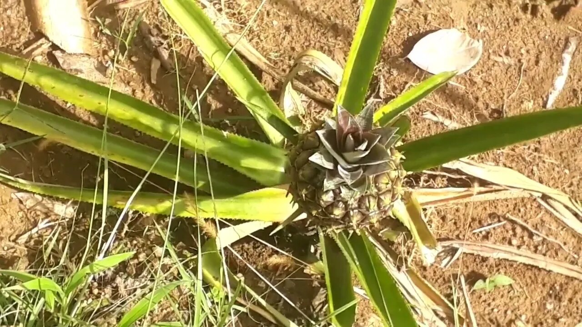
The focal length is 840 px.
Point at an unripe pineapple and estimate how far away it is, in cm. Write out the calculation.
Pixel: (347, 171)
Edges: (327, 225), (370, 106)
Span in pixels = √((370 − 327)² + (225 − 106)²) = 127 px
Physical span ≈ 11.3 cm
Distance from the camera = focal length × physical span ÷ span in pixels = 840 × 11.3 ÷ 127 = 74.7 cm
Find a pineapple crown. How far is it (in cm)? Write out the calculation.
Pixel: (353, 149)
Edges: (326, 190), (373, 106)
Span in pixels = √((373 − 326)² + (190 − 106)²) = 96 px
Physical span ≈ 8.3 cm
Distance from the camera = focal length × physical span ÷ span in pixels = 840 × 8.3 ÷ 96 = 72.6 cm
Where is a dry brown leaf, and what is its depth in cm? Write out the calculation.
Pixel: (465, 195)
Edges: (416, 196), (528, 192)
Span in pixels = √((528 − 416)² + (196 − 192)²) = 112 px
Physical span ≈ 12.7 cm
Distance from the camera = focal length × physical span ÷ span in pixels = 840 × 12.7 ÷ 112 = 95.2 cm
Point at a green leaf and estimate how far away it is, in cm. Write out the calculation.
Pixel: (376, 279)
Edges: (344, 232), (405, 326)
Span in pixels = √((405 − 344)² + (326 − 232)²) = 112 px
Physical span ≈ 10.7 cm
Distance from the camera = focal length × physical span ÷ span in pixels = 840 × 10.7 ÷ 112 = 80.2 cm
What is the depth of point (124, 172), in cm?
91.0
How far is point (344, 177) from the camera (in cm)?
72.0
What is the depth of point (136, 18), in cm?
93.6
